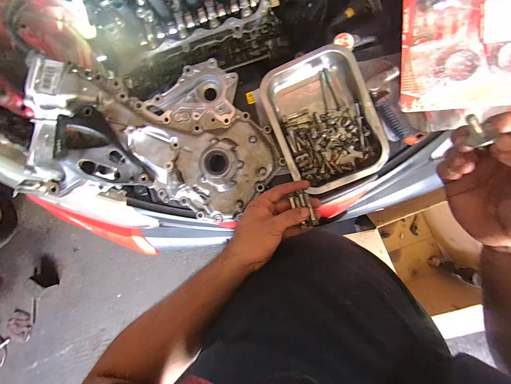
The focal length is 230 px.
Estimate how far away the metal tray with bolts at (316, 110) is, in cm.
45.2
